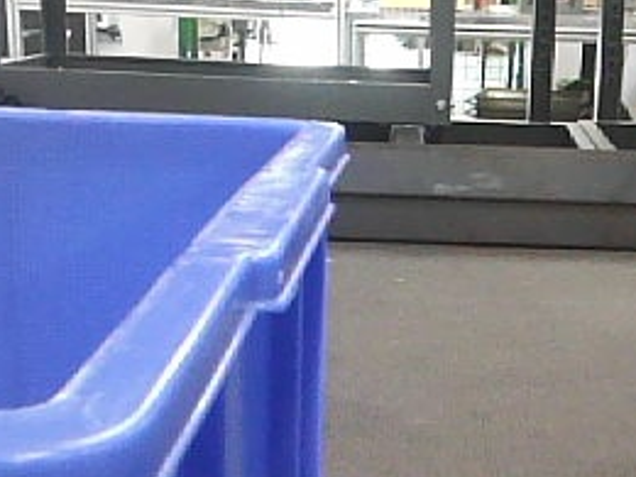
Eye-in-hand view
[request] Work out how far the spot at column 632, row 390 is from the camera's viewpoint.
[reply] 68 centimeters
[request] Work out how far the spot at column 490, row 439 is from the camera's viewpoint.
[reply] 61 centimeters
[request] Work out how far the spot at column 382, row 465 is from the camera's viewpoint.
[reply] 58 centimeters
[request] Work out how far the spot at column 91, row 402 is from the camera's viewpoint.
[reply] 20 centimeters
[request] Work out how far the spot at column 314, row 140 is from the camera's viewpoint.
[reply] 46 centimeters
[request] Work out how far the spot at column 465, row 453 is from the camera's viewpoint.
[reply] 59 centimeters
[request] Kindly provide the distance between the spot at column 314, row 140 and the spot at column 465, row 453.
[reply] 21 centimeters
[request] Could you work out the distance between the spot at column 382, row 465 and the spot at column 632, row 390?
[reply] 18 centimeters
